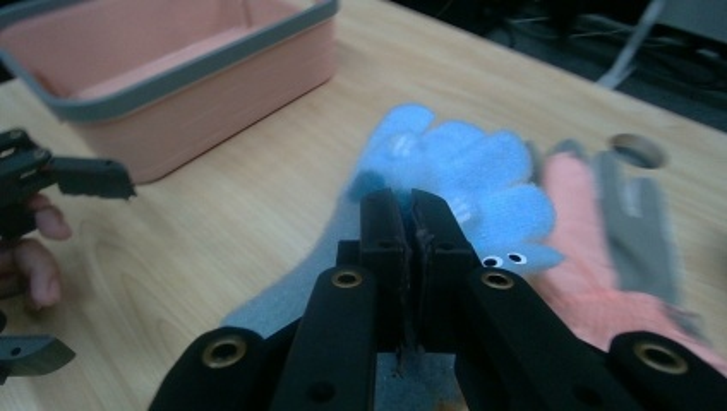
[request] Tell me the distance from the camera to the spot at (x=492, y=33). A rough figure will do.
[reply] It's about 1710 mm away.
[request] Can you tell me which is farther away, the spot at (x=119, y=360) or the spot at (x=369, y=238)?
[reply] I think the spot at (x=119, y=360).
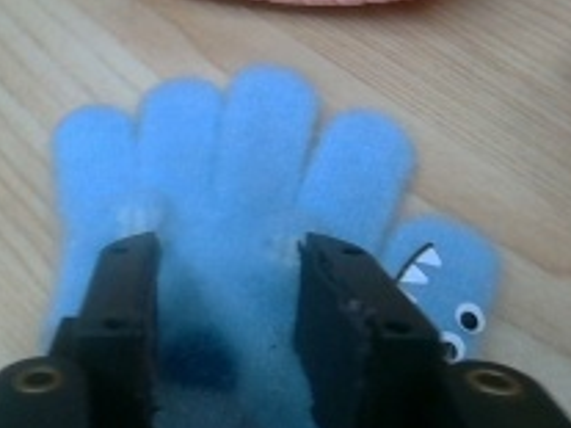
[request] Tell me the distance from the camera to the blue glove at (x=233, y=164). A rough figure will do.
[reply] It's about 113 mm away.
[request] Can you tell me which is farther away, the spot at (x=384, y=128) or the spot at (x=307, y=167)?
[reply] I think the spot at (x=384, y=128).
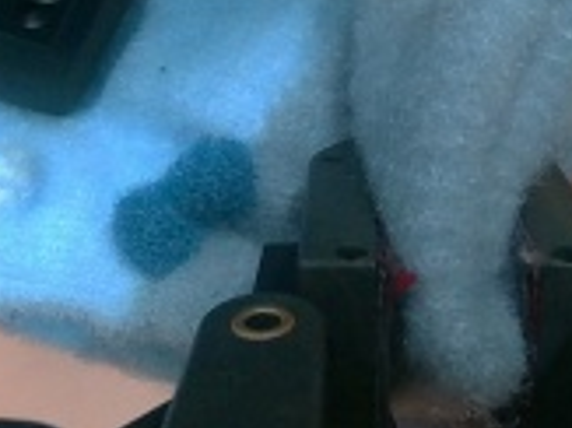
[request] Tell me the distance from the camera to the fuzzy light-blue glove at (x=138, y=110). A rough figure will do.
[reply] It's about 110 mm away.
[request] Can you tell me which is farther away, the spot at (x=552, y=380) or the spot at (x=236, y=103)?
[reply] I think the spot at (x=236, y=103).
